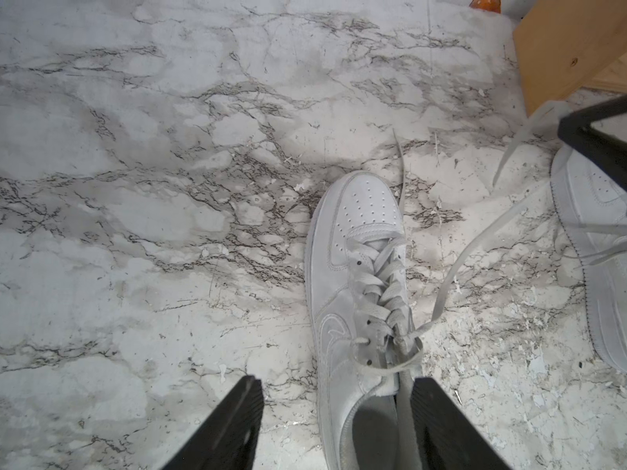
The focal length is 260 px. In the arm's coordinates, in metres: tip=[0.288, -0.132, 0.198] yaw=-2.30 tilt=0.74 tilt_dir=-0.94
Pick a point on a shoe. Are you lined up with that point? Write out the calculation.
Shoe: pixel (368, 345)
Where the gripper would land if lowered straight down: (302, 338)
Gap right in the picture ≈ 0.044 m
Gap up in the picture ≈ 0.002 m
Picture right, in the arm's axes = (cos(yaw), sin(yaw)) = (cos(-2.30), sin(-2.30)) = (-0.666, -0.746)
Picture up, in the arm's axes = (-sin(yaw), cos(yaw)) = (0.746, -0.666)
Move = gap right × picture right + gap up × picture up = 0.044 × (-0.666, -0.746) + 0.002 × (0.746, -0.666) = (-0.028, -0.034) m
Goal = tip + move = (0.288, -0.132) + (-0.028, -0.034) = (0.260, -0.166) m
Length of the move = √((-0.028)² + (-0.034)²) = 0.044 m
Lined up (within 0.02 m)? 0.044 ≥ 0.02, so no
